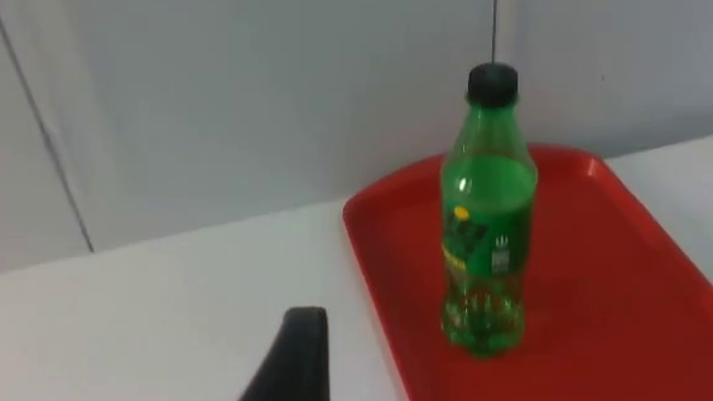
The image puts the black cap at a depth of 45 cm.
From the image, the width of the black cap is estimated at 3 cm.
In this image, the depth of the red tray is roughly 57 cm.
